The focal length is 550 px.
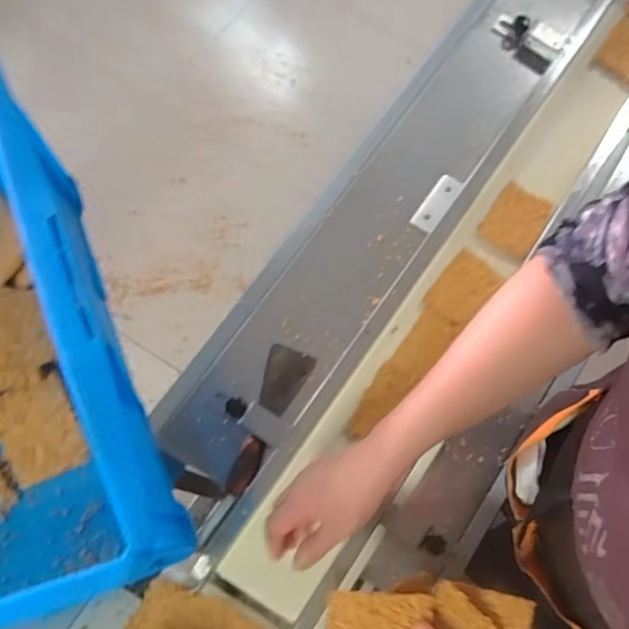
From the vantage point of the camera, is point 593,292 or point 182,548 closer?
point 593,292

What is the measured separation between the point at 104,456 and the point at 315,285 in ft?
1.15

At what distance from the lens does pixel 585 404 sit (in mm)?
479

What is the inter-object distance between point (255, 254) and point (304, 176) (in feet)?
0.87

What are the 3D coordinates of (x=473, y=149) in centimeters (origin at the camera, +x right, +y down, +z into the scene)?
(21.4, -20.9, 74.6)

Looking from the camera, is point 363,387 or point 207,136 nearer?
point 363,387

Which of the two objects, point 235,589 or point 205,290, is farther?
point 205,290

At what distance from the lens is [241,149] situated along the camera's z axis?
1633mm

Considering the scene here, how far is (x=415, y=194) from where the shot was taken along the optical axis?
724 mm

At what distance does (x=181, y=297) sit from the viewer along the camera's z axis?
57.97 inches

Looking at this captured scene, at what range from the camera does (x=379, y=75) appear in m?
1.70

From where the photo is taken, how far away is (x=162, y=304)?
1.47 metres

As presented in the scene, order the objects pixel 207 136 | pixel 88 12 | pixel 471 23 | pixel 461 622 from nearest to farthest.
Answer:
pixel 461 622 → pixel 471 23 → pixel 207 136 → pixel 88 12

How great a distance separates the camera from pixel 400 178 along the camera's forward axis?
2.398ft

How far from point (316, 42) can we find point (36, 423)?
4.876 ft

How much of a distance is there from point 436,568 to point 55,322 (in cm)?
42.7

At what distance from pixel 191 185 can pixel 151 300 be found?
318 millimetres

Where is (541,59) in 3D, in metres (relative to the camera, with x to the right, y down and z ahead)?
(0.320, -0.345, 0.794)

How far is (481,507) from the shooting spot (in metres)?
0.58

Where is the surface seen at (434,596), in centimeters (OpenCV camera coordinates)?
(10.2, 24.3, 43.0)

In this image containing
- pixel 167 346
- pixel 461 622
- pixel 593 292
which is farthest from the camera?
pixel 167 346

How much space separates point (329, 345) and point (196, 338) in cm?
84.1

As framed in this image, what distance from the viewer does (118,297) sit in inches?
58.73
